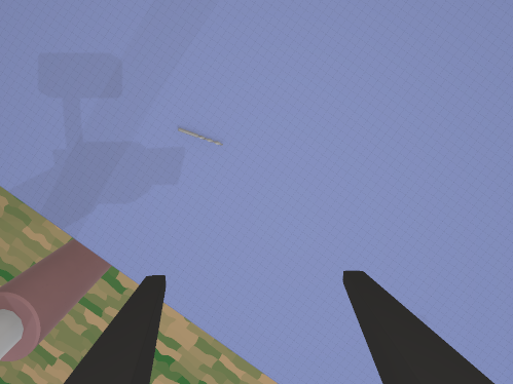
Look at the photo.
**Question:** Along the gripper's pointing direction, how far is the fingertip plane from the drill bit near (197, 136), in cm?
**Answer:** 29.4

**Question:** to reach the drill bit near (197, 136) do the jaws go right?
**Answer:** no

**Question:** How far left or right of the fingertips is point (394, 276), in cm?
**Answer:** right: 19.9

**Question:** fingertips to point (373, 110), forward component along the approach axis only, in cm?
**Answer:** 29.5

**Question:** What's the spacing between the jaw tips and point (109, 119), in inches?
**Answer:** 13.5

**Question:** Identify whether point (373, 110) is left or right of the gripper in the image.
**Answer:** right

